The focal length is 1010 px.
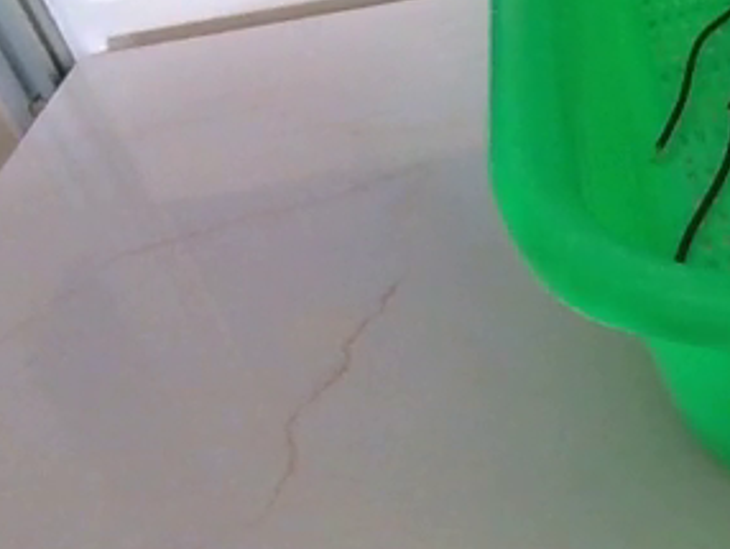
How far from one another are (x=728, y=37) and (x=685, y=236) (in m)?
0.129

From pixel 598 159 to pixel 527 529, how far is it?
0.098 meters

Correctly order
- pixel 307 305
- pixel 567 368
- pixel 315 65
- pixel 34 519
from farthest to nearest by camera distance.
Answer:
pixel 315 65, pixel 307 305, pixel 34 519, pixel 567 368

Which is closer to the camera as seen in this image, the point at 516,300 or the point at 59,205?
the point at 516,300

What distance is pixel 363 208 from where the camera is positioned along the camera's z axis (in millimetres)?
386

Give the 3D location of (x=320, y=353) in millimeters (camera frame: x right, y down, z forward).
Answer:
(-14, 26, 329)

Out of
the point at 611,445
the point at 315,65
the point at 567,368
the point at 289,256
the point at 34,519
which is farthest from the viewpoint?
the point at 315,65

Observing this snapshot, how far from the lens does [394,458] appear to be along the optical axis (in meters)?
0.286

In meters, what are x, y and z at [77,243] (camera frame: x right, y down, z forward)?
(-0.113, -0.012, 0.425)

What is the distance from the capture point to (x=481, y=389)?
29.5 centimetres

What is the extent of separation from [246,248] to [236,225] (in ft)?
0.058

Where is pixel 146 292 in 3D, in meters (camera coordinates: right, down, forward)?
(-0.079, 0.007, 0.386)

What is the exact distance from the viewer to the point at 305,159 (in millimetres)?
426

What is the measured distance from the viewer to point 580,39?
30.5cm

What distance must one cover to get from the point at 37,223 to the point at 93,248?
4.1 centimetres

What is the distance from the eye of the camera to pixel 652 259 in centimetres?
17.6

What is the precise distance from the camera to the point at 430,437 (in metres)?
0.287

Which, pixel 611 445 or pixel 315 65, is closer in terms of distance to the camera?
pixel 611 445

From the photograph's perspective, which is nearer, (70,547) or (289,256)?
(70,547)

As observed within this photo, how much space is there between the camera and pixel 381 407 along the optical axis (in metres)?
0.303

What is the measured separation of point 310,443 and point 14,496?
9.4 centimetres

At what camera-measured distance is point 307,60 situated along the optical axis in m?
0.496

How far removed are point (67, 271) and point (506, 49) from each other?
0.760ft
